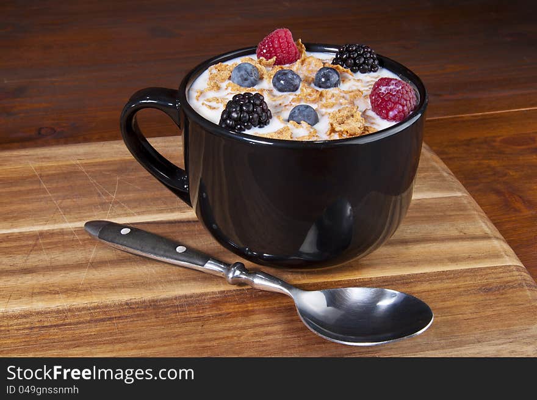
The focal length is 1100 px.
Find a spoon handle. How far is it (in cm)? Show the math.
Location: (179, 255)
Endpoints: (84, 224), (295, 288)
Span in pixels = sqrt((295 - 84)**2 + (288 - 224)**2) = 220 px
Real span ~ 11.3 cm
Distance from the camera = focal length * real span / span in pixels = 1100 * 11.3 / 220 = 56.5 cm
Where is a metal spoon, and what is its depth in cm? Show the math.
Location: (311, 306)
Endpoints: (84, 225), (423, 330)
Span in pixels = sqrt((423 - 84)**2 + (330 - 225)**2) = 355 px
Real span ~ 17.2 cm
Distance from the camera = focal length * real span / span in pixels = 1100 * 17.2 / 355 = 53.3 cm
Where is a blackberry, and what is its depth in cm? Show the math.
Location: (245, 112)
Endpoints: (220, 118), (268, 107)
Span in pixels = sqrt((268 - 220)**2 + (118 - 107)**2) = 49 px
Real span ~ 2.3 cm
Distance from the camera = focal length * real span / span in pixels = 1100 * 2.3 / 49 = 51.6 cm
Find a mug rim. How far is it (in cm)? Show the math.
Location: (302, 143)
Endpoints: (179, 101), (426, 105)
Span in pixels = sqrt((426 - 179)**2 + (105 - 101)**2) = 247 px
Real span ~ 11.6 cm
Distance from the camera = focal length * real span / span in pixels = 1100 * 11.6 / 247 = 51.7 cm
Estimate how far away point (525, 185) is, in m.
0.686
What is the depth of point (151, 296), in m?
0.542
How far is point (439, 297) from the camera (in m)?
0.542
